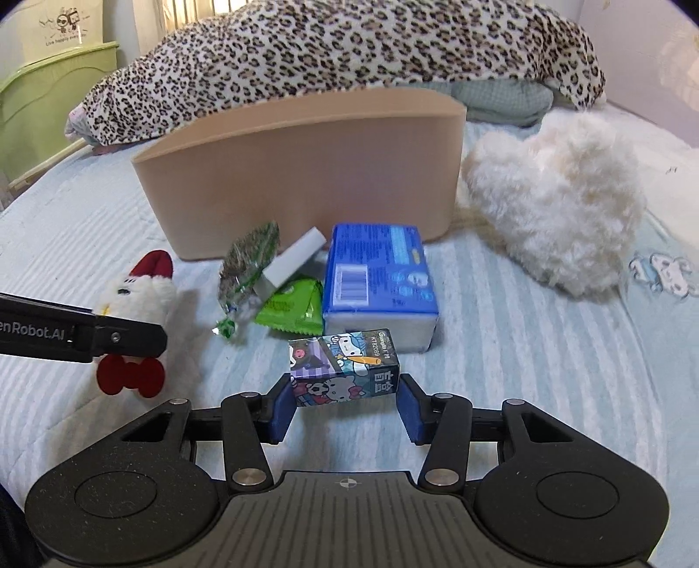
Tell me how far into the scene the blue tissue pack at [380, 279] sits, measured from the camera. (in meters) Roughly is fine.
0.20 meters from the camera.
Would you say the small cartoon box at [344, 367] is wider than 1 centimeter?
yes
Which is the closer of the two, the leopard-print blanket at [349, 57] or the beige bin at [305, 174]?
It looks like the beige bin is nearer.
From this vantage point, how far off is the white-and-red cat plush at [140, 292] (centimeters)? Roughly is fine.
That's 17 centimeters.
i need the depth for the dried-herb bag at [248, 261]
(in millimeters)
The dried-herb bag at [248, 261] sits about 219 millimeters away.
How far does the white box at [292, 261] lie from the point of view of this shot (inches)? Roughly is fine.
9 inches, roughly.
